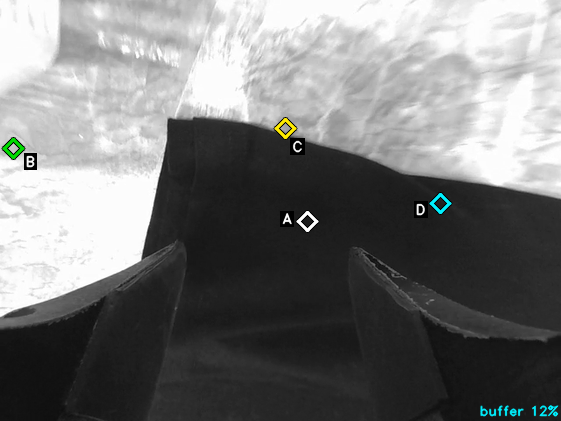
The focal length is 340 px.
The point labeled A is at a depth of 16.8 centimetres.
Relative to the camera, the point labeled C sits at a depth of 15.8 centimetres.
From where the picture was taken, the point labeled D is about 16.9 centimetres away.
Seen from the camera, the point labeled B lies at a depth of 15.6 centimetres.
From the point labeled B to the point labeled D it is 20.4 centimetres.
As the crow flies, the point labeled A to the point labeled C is 4.6 centimetres.
